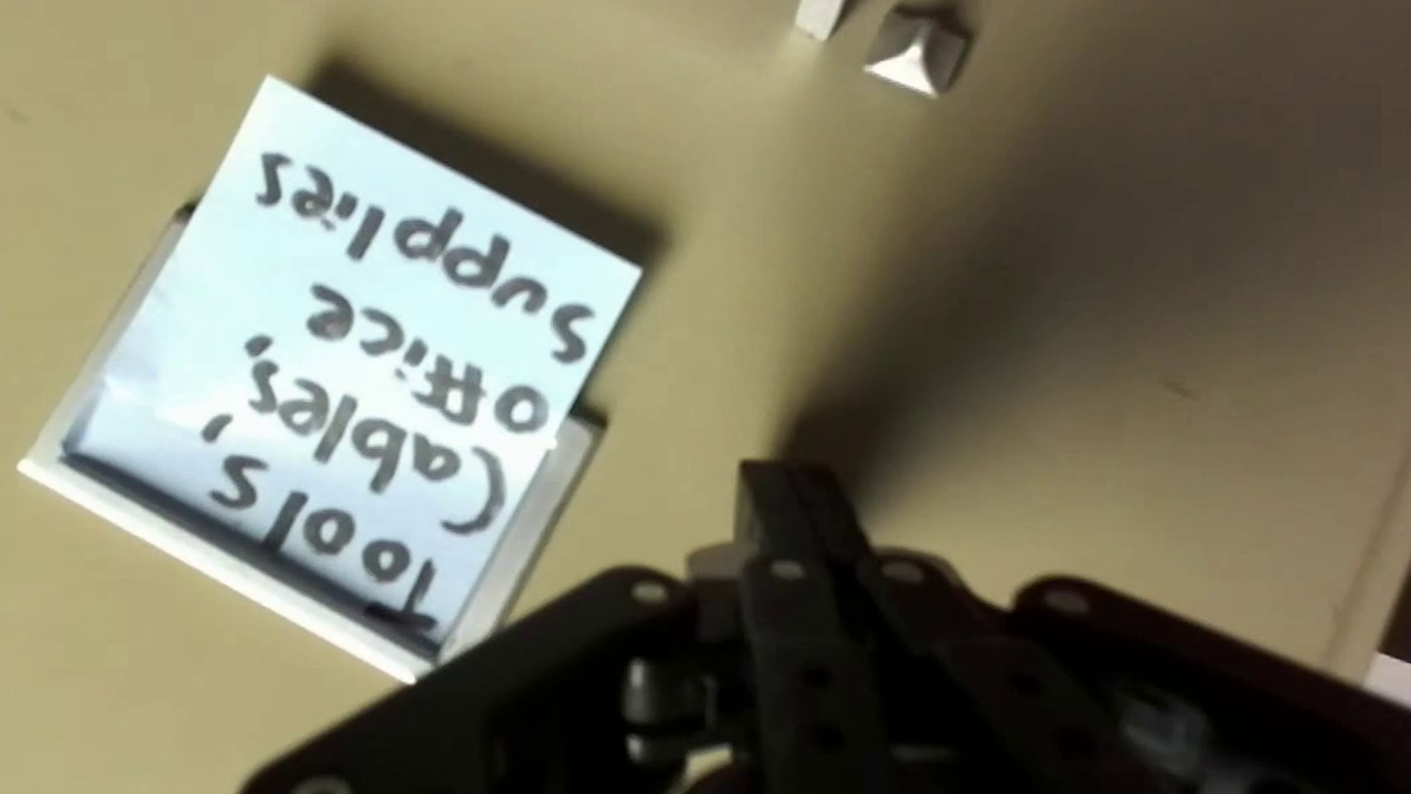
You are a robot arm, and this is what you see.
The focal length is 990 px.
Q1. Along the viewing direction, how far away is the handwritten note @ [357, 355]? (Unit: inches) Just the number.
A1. 8.0

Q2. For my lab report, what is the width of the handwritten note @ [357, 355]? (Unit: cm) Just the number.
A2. 8.9

